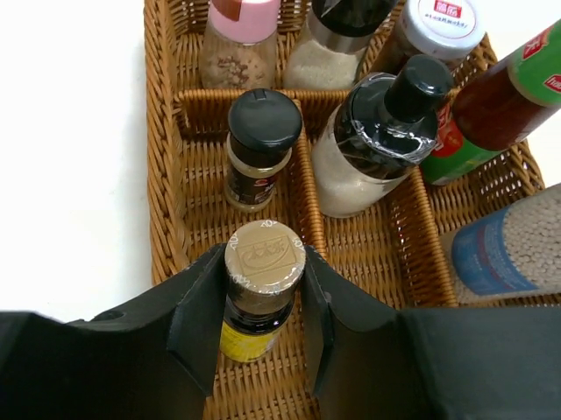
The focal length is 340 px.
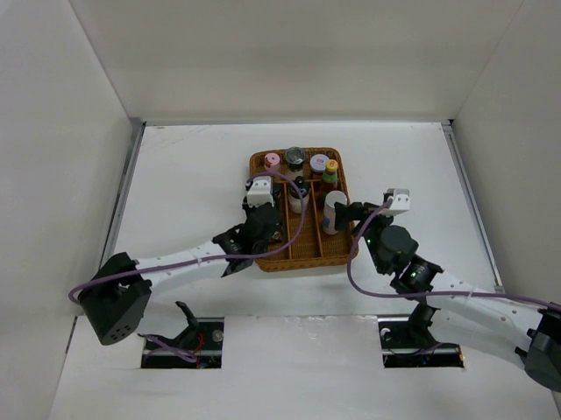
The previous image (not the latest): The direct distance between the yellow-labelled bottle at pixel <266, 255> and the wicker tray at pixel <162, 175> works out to 132 mm.
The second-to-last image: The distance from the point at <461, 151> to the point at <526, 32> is 290 mm.
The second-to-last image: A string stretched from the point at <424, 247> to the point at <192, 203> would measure 180 mm.
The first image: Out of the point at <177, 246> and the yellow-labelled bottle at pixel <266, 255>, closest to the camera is the yellow-labelled bottle at pixel <266, 255>.
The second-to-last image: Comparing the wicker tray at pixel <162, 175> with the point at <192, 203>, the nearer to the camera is the wicker tray at pixel <162, 175>.
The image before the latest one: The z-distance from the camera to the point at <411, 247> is 267 mm.
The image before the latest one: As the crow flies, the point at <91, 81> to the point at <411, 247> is 307 mm.
